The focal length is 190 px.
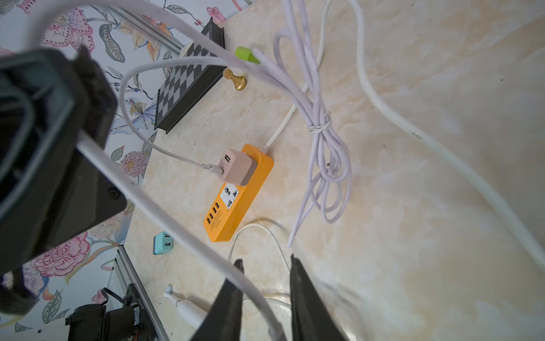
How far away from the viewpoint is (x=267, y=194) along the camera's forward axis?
29.6 cm

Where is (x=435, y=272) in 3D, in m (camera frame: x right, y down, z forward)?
(0.142, 0.085, 0.160)

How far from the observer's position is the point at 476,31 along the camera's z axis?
17.6 cm

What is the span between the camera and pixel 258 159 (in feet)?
0.93

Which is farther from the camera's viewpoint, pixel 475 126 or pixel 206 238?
pixel 206 238

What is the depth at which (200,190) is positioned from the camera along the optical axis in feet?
1.38

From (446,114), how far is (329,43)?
6.96 inches

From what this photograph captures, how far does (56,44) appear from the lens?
54.2cm

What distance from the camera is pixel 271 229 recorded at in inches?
10.90

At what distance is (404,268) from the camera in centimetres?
17.3

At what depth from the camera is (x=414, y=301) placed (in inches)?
6.46

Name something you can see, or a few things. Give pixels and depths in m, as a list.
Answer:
- gold pawn (235, 80): 0.387 m
- pink USB adapter (235, 168): 0.258 m
- orange power strip (239, 201): 0.294 m

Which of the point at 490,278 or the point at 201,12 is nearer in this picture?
the point at 490,278

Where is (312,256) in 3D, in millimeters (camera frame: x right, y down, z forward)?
(56, 105, 229)

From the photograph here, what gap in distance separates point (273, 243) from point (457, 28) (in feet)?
0.99

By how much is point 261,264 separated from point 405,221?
0.19 m

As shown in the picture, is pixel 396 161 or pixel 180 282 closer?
pixel 396 161

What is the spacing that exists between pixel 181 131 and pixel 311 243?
477 mm
